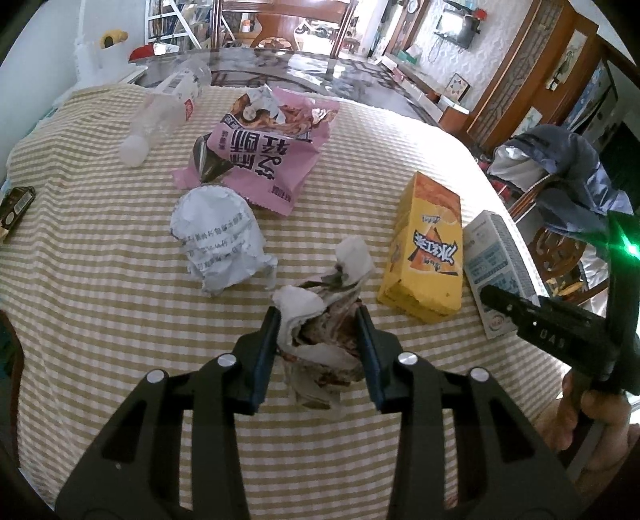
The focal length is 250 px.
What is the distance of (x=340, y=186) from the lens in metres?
0.234

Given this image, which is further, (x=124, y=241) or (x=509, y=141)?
(x=509, y=141)

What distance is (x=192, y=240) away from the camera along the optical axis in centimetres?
11.6

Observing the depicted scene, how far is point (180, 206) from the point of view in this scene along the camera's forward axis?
0.397 feet

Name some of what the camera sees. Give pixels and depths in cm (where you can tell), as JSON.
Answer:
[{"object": "clear plastic bottle", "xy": [164, 111]}, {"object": "striped tablecloth", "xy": [100, 320]}, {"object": "crumpled white paper", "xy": [218, 244], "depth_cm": 12.0}, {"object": "pink snack bag", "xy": [264, 156], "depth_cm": 16.1}, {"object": "crumpled tissue wad", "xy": [325, 328], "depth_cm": 10.6}]

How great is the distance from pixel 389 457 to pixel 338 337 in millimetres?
106

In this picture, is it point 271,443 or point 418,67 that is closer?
point 271,443

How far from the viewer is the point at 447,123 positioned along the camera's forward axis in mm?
2097

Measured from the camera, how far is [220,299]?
0.152 m

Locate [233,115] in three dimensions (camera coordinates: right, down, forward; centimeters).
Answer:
(-6.3, -9.9, 15.3)

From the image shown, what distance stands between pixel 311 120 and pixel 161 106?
0.176m

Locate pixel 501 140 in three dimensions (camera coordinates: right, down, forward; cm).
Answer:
(180.0, -109.5, 176.3)

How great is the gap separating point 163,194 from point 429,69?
12.180 feet

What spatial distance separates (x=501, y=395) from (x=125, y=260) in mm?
228

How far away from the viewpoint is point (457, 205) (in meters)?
0.209

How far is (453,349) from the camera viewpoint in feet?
0.556

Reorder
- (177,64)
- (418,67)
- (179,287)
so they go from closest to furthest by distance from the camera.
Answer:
1. (179,287)
2. (177,64)
3. (418,67)

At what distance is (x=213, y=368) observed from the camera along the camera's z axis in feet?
0.231
